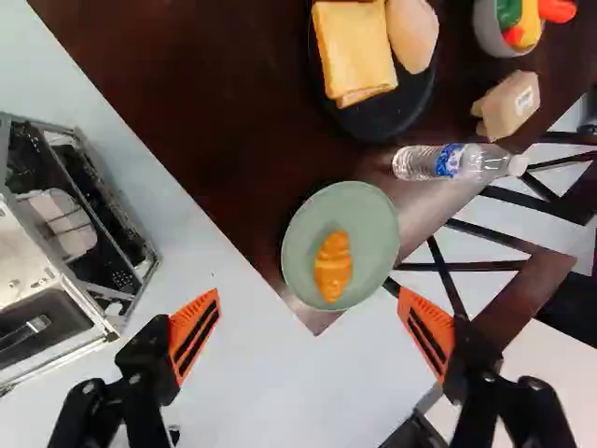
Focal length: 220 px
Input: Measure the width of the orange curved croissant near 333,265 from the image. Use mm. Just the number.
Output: 68
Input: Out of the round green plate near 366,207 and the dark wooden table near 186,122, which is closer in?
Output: dark wooden table
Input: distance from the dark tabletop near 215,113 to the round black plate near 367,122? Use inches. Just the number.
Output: 9.6
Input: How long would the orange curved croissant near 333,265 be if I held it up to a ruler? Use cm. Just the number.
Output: 13.5
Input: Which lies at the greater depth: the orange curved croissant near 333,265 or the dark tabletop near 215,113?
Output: orange curved croissant
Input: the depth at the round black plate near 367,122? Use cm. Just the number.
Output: 38.1
